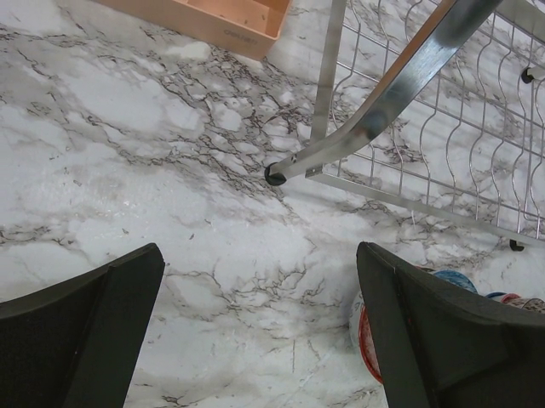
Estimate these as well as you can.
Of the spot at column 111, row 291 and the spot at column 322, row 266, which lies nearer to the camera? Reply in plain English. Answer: Should be the spot at column 111, row 291.
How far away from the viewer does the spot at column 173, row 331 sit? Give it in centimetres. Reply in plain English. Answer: Roughly 29.0 centimetres from the viewpoint.
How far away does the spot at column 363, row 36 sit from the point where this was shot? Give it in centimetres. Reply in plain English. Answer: I'd say 39.4 centimetres.
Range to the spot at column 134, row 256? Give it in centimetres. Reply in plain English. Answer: Approximately 12.4 centimetres.
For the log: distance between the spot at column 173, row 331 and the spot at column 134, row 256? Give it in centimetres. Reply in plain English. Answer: Looks like 19.2 centimetres.
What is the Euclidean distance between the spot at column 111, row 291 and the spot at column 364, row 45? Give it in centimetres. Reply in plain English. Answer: About 39.7 centimetres apart.
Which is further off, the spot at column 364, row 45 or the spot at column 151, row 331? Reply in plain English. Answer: My answer is the spot at column 364, row 45.
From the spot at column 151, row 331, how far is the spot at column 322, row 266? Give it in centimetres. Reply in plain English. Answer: I'd say 17.5 centimetres.
